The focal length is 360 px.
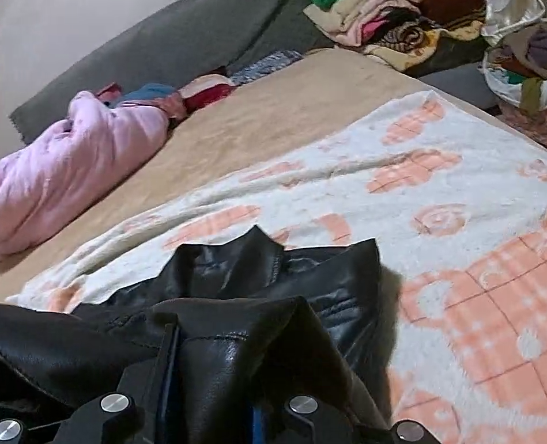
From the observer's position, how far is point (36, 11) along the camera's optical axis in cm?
165.5

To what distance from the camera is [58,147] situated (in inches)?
38.26

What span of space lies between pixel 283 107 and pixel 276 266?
744mm

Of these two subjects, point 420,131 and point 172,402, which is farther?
point 420,131

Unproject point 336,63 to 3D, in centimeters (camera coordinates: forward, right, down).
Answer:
(127.1, 26.5, -61.3)

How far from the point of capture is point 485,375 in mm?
210

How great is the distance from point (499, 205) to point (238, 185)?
17.32 inches

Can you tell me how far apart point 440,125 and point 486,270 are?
0.32 meters

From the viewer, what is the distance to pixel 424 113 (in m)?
0.57

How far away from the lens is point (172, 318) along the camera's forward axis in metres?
0.10

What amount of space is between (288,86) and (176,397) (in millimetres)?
1292

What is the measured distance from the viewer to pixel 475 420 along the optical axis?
0.617ft

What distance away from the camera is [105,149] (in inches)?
41.64

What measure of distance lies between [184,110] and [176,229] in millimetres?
1061

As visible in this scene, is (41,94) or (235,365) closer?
(235,365)

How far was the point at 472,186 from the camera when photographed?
1.267 feet

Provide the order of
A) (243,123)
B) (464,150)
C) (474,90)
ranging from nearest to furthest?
(464,150), (243,123), (474,90)

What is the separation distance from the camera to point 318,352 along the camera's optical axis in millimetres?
104

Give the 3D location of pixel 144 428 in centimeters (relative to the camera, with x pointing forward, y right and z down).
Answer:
(6.0, -2.5, 4.3)

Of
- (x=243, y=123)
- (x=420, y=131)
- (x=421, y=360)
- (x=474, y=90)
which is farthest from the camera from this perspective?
(x=474, y=90)

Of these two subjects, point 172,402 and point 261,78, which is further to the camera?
point 261,78

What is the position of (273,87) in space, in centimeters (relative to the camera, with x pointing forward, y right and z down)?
(134.2, 1.5, -53.5)

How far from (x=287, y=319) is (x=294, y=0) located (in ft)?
6.57
